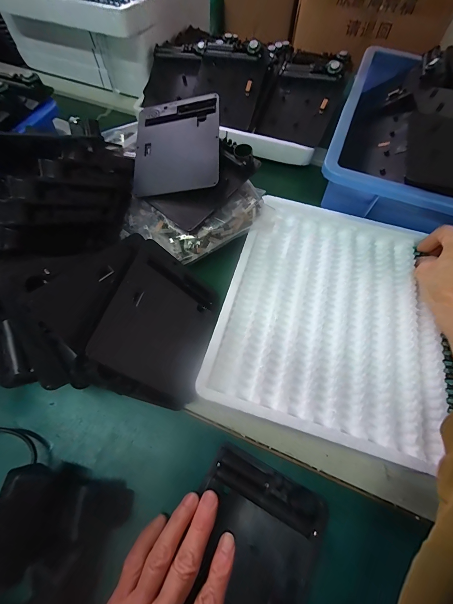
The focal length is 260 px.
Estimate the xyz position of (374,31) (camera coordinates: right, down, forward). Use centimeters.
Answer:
(65.3, -119.3, 115.6)

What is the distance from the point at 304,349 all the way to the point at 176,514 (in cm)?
19.1

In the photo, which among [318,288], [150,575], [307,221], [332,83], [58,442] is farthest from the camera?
[332,83]

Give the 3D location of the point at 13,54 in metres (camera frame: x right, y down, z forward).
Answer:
(-0.466, -0.540, 0.572)

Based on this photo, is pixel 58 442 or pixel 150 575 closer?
pixel 150 575

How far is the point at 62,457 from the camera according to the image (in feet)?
0.810

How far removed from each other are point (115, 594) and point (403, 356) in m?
0.332

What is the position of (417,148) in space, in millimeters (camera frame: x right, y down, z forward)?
(227, -182, 311)

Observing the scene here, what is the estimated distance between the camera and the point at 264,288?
1.017 ft

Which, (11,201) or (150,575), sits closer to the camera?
(150,575)

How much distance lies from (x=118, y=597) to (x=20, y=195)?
0.342 m

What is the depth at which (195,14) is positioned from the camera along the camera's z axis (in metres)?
0.541

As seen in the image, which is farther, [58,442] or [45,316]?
[58,442]

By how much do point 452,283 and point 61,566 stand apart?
0.413 meters

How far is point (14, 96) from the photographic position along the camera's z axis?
35.1 centimetres

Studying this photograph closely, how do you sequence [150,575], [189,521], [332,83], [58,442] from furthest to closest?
[332,83] → [58,442] → [189,521] → [150,575]

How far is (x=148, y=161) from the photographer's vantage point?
0.335 metres

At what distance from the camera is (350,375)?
275mm

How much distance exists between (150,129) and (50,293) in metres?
0.263

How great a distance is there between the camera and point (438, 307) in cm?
25.7

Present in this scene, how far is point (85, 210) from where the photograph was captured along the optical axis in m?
0.296

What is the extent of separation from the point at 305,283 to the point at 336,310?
1.93 inches

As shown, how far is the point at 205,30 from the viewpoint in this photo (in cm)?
59.6
